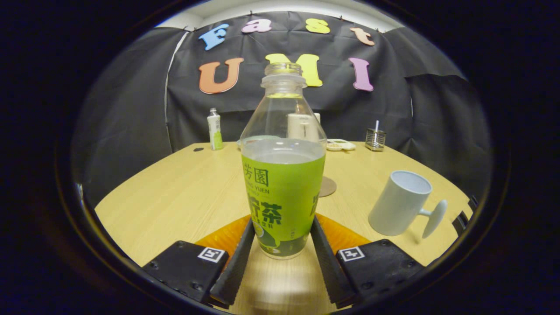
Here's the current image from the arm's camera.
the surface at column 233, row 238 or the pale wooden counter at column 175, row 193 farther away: The pale wooden counter at column 175, row 193.
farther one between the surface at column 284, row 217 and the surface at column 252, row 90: The surface at column 252, row 90.
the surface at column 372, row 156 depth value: 48 cm.
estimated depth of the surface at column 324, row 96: 69 cm.
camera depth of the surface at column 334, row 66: 62 cm.
